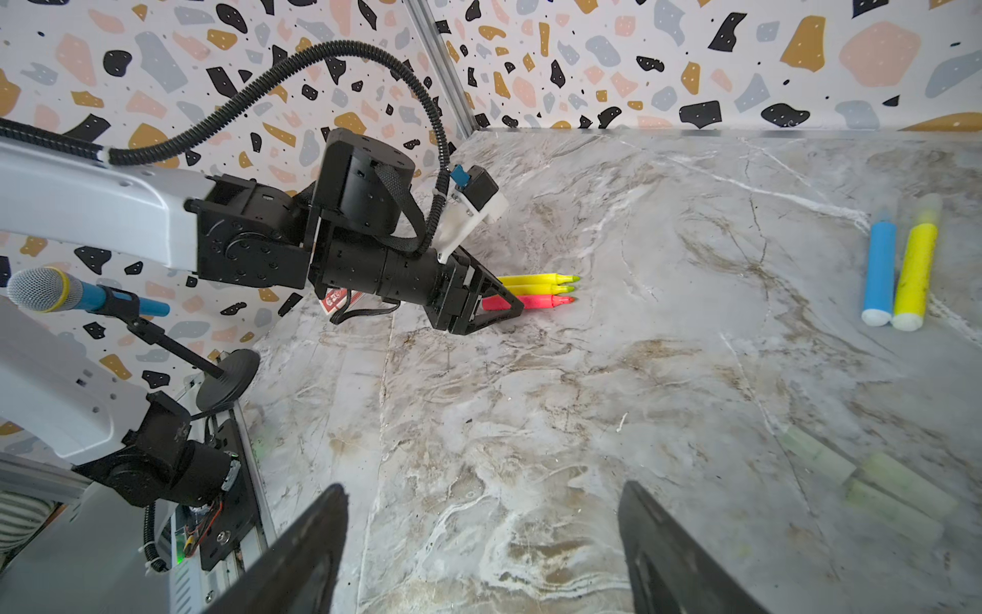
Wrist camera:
The forward distance from the fingertips along the gripper's axis to the yellow pen at pixel (x=533, y=288) is 321 millimetres.
To bring the tool in line with the yellow pen at pixel (x=533, y=288), nudge it right.
